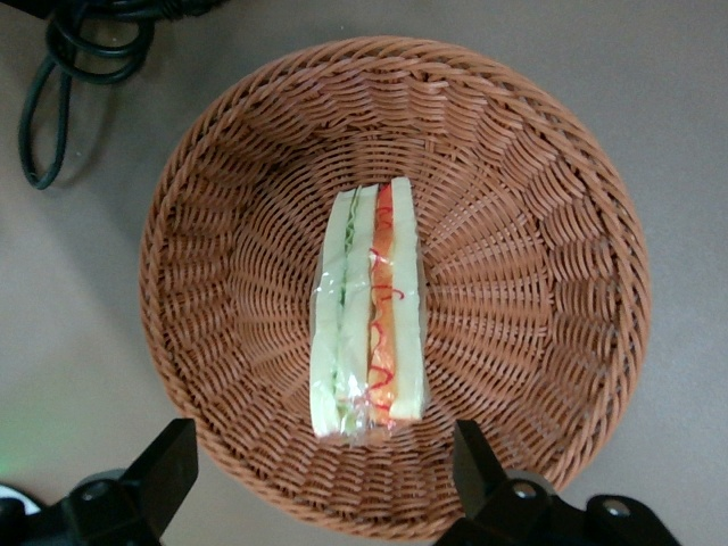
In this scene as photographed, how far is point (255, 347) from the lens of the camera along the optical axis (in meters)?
0.315

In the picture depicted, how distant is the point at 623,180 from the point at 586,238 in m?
0.055

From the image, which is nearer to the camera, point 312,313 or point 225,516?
point 312,313

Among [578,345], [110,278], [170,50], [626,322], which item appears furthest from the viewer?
[110,278]

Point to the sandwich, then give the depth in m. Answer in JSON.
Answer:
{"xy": [367, 320], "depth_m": 0.203}

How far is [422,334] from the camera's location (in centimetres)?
21.3

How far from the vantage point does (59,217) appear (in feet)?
1.181

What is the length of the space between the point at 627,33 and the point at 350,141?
165 millimetres

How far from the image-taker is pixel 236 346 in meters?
0.322

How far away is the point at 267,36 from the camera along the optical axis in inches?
11.51

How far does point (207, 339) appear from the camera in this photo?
306 millimetres

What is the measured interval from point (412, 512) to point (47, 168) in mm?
380

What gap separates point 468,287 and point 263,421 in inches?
6.76

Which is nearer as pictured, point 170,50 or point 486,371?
point 486,371

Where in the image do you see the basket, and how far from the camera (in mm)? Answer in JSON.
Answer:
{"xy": [547, 172], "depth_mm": 230}

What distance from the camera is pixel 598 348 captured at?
236 mm

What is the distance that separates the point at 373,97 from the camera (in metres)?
0.248

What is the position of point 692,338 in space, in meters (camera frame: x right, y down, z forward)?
(0.195, 0.036, 0.263)

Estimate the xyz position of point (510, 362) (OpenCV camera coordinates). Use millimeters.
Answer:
(90, 53, 278)
